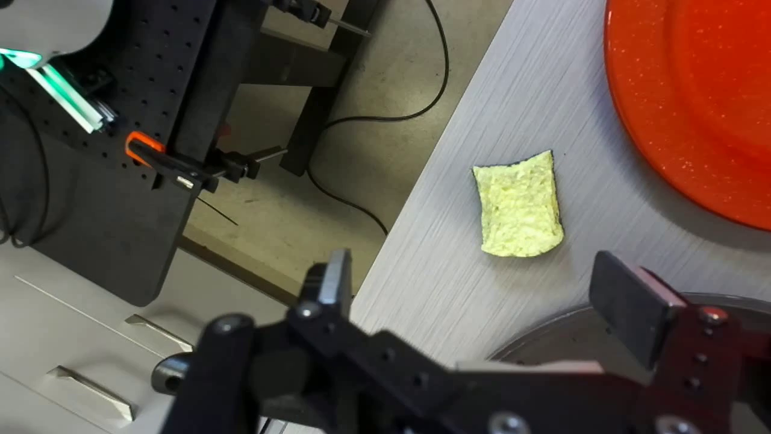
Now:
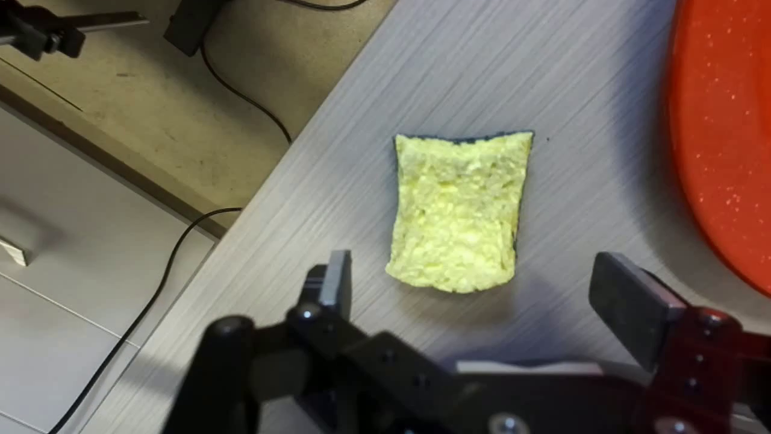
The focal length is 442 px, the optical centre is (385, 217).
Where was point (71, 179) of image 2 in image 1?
[217, 288]
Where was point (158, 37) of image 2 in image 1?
[275, 166]
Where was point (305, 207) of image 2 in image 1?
[426, 222]
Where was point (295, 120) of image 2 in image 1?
[387, 212]
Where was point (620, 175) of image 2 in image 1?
[617, 166]
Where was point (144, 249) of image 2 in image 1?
hidden
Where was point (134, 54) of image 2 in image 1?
[257, 184]
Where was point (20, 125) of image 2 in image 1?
[179, 252]
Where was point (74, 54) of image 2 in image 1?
[254, 177]
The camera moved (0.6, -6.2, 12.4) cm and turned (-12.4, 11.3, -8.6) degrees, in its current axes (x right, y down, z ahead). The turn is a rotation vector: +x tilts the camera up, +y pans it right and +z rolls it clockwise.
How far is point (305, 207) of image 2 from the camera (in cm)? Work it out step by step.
In image 1: (426, 222)
Lens distortion: small
Corrected for the turn = (426, 222) rotated by (12.4, -11.3, 8.6) degrees = (345, 125)
Shift in y = 125 - 207 = -82 px
Pixels from centre = 125 - 217 = -92 px
Depth = (focal length · move down - pixels from centre · move ahead) / shift = (442 · (-6.2) - (-92) · 12.4) / (-82) = (-2740.4 - (-1140.8)) / (-82) = -1599.6 / (-82) = 19.5 cm
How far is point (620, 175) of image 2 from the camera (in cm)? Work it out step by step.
In image 1: (617, 166)
Lens distortion: small
Corrected for the turn = (617, 166) rotated by (12.4, -11.3, 8.6) degrees = (533, 102)
Shift in x = 533 - 620 = -87 px
Pixels from centre = 533 - 385 = 148 px
Depth = (focal length · move right - pixels from centre · move ahead) / shift = (442 · 0.6 - 148 · 12.4) / (-87) = (265.2 - 1835.2) / (-87) = -1570 / (-87) = 18.0 cm
